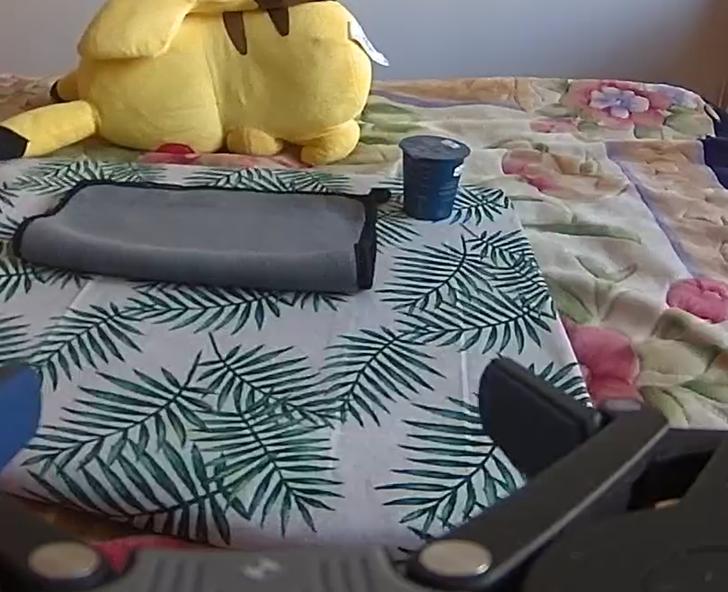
Prompt: Which one is farther, camera-wise: pixel column 266, row 404 or pixel column 696, row 45?
Response: pixel column 696, row 45

Prompt: Give me the depth of pixel column 545, row 4. In centimetres, please.
Response: 159.6 cm

Prompt: In three-dimensional space, how far apart are pixel column 266, row 404 and pixel column 419, row 28? In centimetres, please.
Response: 149.3 cm

Prompt: I want to know how far pixel column 651, row 226 is from pixel column 392, row 442. In centimetres, please.
Response: 44.9 cm

Prompt: Next, the distance between pixel column 545, row 4 and pixel column 696, row 45. In centimetres, please.
Response: 47.1 cm

Prompt: How far is pixel column 419, row 28 from me, looking through this camera? In centimetres, please.
Response: 165.0 cm

Prompt: Am I right that pixel column 548, row 176 is closer to the camera than pixel column 392, row 442, or not?
Response: no

Prompt: What's the camera's distance to pixel column 651, row 226? In centimetres, please.
Response: 66.8 cm

